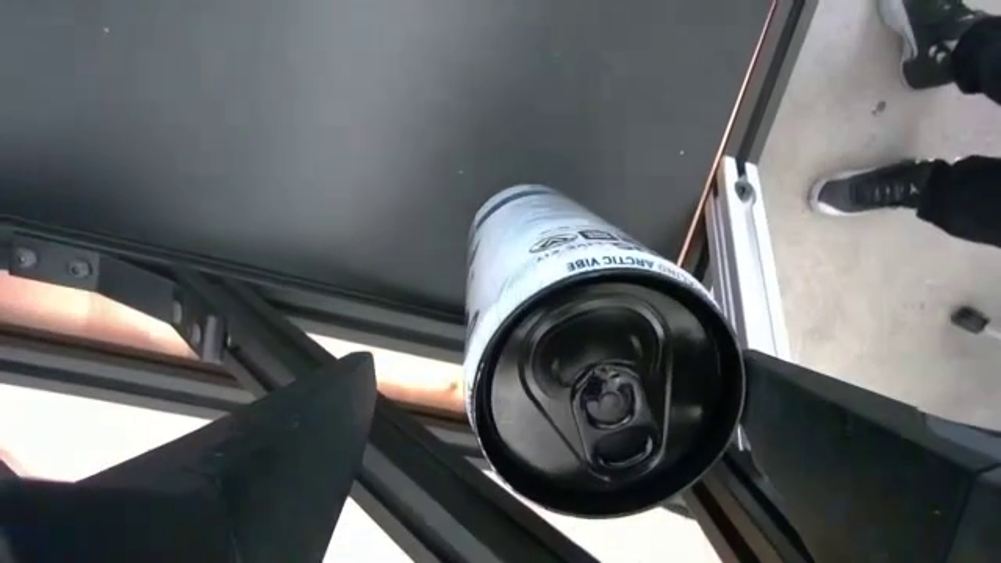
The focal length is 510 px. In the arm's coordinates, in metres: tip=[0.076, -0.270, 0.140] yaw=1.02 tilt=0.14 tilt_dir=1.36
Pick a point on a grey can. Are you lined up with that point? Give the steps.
Grey can: at (602, 383)
Going straight down, the gripper lands at: (551, 375)
Gap right in the picture: about 0.009 m
Gap up in the picture: about 0.002 m
Picture right, in the arm's axes = (cos(yaw), sin(yaw)) = (cos(1.02), sin(1.02)) = (0.523, 0.852)
Picture up, in the arm's axes = (-sin(yaw), cos(yaw)) = (-0.852, 0.523)
Move = gap right * picture right + gap up * picture up = 0.009 * (0.523, 0.852) + 0.002 * (-0.852, 0.523) = (0.003, 0.009) m
Goal = tip + move = (0.076, -0.270) + (0.003, 0.009) = (0.079, -0.261) m
Distance to move = sqrt(0.003^2 + 0.009^2) = 0.009 m
Lined up (within 0.02 m)? 0.009 < 0.02, so yes
